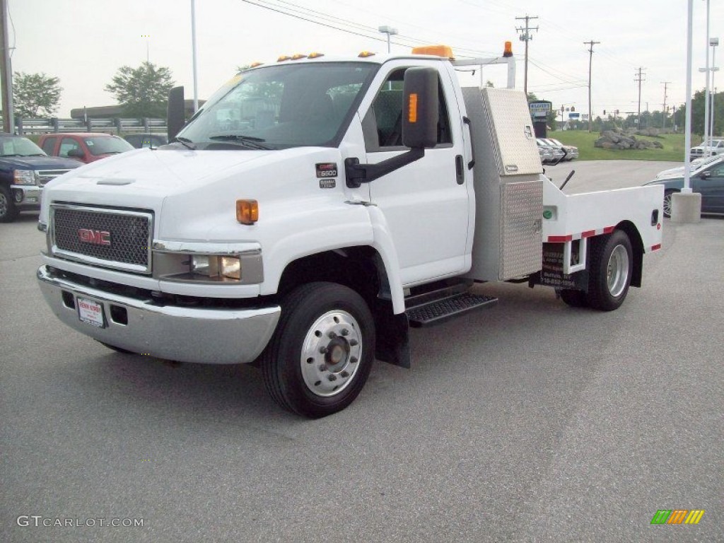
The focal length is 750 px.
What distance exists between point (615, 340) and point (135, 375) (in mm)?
4146

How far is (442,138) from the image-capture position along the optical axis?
5.82 metres

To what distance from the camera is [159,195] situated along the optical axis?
4.29 m

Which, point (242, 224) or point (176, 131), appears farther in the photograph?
point (176, 131)

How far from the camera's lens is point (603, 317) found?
25.1 ft

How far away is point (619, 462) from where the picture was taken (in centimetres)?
418

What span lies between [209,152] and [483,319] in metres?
3.57

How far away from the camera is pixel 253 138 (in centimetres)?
516

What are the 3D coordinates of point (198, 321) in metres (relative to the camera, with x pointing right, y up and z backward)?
(-0.91, -0.28, -4.20)

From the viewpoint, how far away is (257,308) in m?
4.34

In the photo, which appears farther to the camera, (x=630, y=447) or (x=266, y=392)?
(x=266, y=392)

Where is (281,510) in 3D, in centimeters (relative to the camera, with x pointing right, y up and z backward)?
(-39, -116, -366)

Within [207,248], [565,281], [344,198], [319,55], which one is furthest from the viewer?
[565,281]

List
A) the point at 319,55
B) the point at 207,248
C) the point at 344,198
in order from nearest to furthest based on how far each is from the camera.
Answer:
the point at 207,248
the point at 344,198
the point at 319,55

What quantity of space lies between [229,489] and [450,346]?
3.14 metres

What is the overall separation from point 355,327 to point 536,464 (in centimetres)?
143

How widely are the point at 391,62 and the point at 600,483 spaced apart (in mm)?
3215

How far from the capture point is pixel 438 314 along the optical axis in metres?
5.64

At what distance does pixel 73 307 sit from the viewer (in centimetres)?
488

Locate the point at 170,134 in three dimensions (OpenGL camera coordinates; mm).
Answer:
(-1681, 1202, -6609)

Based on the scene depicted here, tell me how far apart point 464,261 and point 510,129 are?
121 centimetres

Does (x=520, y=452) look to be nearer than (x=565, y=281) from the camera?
Yes

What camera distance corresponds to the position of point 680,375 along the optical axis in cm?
572
